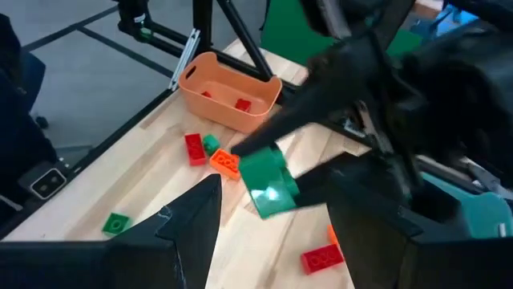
- To have a horizontal scan of the image reach the orange block near (223, 160) only after the red block near (325, 257), should it begin at the right or left edge? Answer in JSON.
- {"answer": "right"}
- If the image were rotated 180 degrees, which side of the orange block near (223, 160) would the red block near (325, 257) be on, left or right? Answer in JSON.
- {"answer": "left"}
